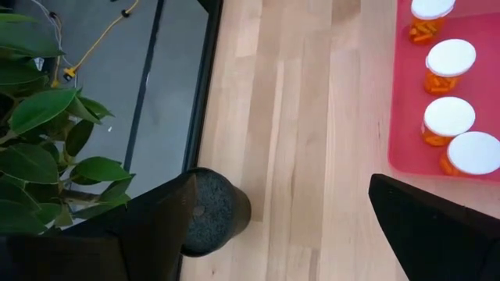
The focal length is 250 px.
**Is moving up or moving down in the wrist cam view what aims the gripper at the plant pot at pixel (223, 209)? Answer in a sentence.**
To point straight at the plant pot at pixel (223, 209), the robot's hand shifts in its camera picture down.

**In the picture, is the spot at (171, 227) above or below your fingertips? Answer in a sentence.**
In the picture, the spot at (171, 227) is below the fingertips.

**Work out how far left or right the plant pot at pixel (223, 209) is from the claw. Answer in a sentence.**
For the fingers to line up with the plant pot at pixel (223, 209), the hand should shift 2.0 in to the left.

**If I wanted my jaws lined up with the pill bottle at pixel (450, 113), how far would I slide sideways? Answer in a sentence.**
The left/right displacement of the pill bottle at pixel (450, 113) relative to the tool tip is 8.2 in to the right.

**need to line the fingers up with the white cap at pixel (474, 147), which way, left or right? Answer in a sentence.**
Aligning the TCP with the white cap at pixel (474, 147) requires a shift to the right.

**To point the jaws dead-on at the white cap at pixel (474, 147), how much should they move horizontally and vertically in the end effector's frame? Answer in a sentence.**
Aligning the claw with the white cap at pixel (474, 147) in the end effector's frame takes 8.6 in to the right and 1.5 in down.

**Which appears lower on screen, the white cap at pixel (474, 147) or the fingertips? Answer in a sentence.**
In the camera image, the fingertips appear lower than the white cap at pixel (474, 147).

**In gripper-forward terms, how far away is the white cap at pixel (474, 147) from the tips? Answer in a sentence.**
In the gripper's forward direction, the gap from the tips to the white cap at pixel (474, 147) measures 5.7 in.

